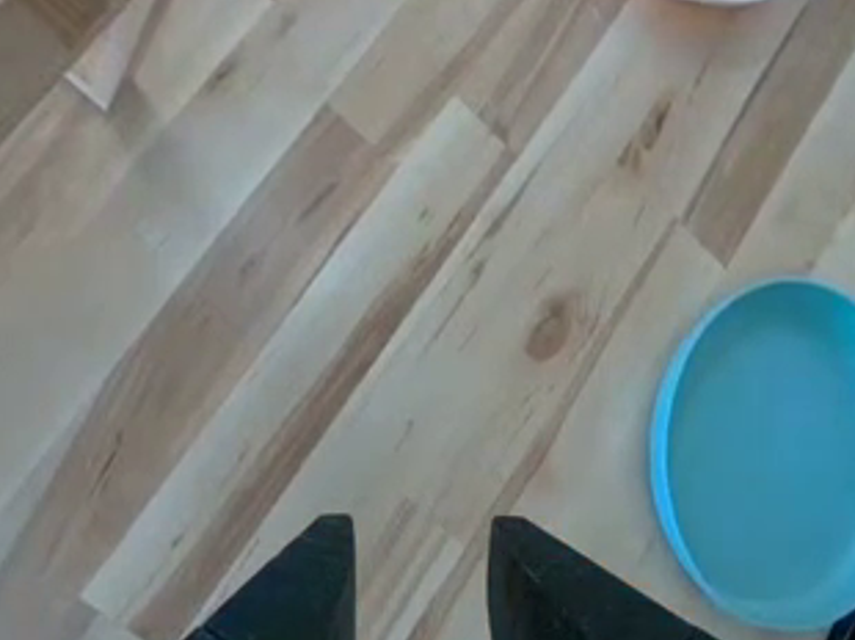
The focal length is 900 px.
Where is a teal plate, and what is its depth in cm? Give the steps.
Location: (784, 409)
Endpoints: (786, 280), (786, 627)
Apparent span = 627 - 280 = 347 px
True span ≈ 18.8 cm
Distance from the camera = focal length * true span / apparent span = 900 * 18.8 / 347 = 48.8 cm
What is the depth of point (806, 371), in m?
0.504
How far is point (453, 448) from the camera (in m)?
0.419
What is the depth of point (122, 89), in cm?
36.2
